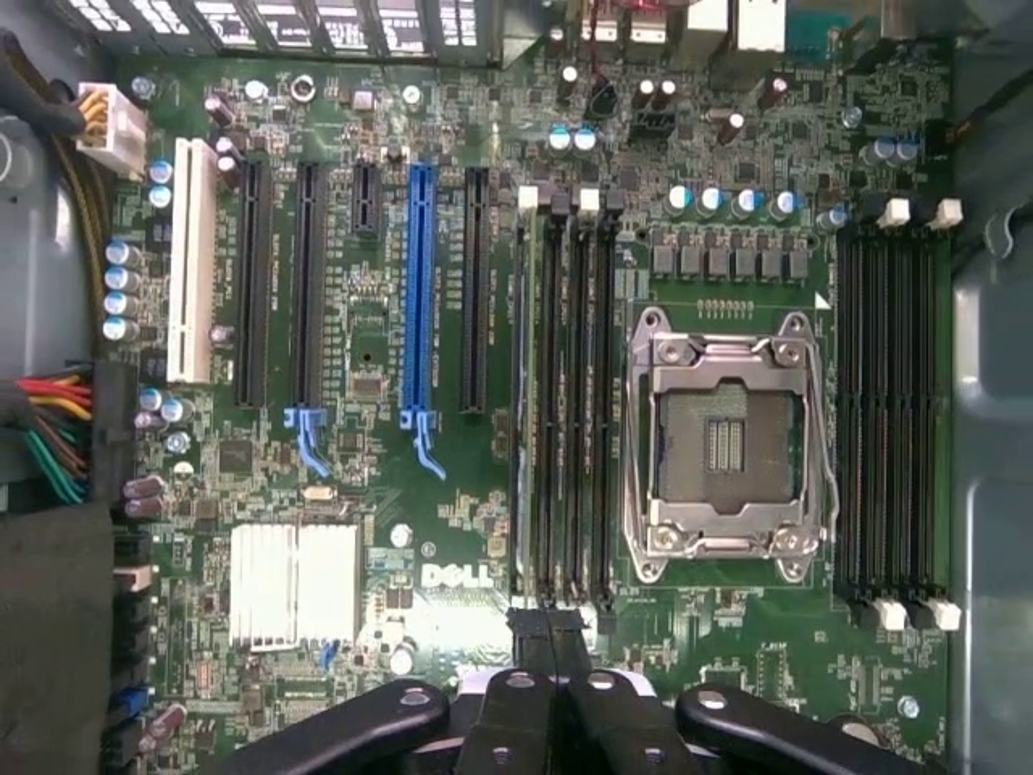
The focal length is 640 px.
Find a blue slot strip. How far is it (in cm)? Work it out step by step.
Pixel: (414, 402)
Edge pixels: (412, 165), (422, 464)
Apparent size = sqrt((422 - 412)^2 + (464 - 165)^2) = 299 px
Real size: about 10.8 cm
Distance = focal length * real size / apparent size = 640 * 10.8 / 299 = 23.1 cm
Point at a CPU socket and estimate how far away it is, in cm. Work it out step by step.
Pixel: (730, 480)
Edge pixels: (730, 336), (730, 557)
Apparent size = 557 - 336 = 221 px
Real size: about 8.3 cm
Distance = focal length * real size / apparent size = 640 * 8.3 / 221 = 24.0 cm
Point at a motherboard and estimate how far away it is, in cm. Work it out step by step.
Pixel: (578, 335)
Edge pixels: (140, 410), (947, 396)
Apparent size = sqrt((947 - 140)^2 + (410 - 396)^2) = 807 px
Real size: about 30.6 cm
Distance = focal length * real size / apparent size = 640 * 30.6 / 807 = 24.3 cm
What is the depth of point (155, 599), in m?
0.23
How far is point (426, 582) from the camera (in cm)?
23.7
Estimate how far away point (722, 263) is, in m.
0.24
